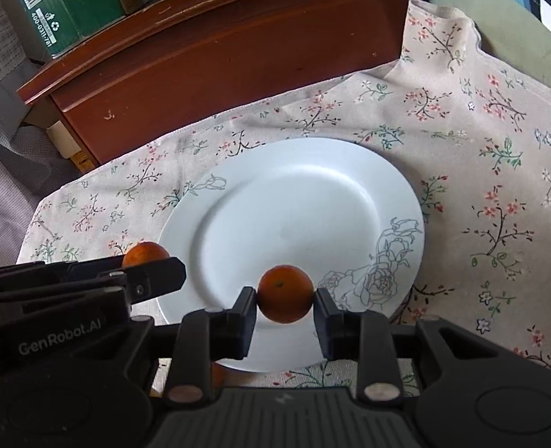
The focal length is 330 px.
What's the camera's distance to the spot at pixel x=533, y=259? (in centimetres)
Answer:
That's 17.5 cm.
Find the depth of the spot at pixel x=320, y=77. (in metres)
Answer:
Close to 0.350 m.
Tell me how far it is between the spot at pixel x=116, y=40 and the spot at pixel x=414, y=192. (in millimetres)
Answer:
309 mm or so.
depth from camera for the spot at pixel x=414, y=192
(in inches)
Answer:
About 8.9 in from the camera.
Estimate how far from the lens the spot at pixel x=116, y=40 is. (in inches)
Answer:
10.7 in.
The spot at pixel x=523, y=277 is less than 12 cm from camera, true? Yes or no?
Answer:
No.
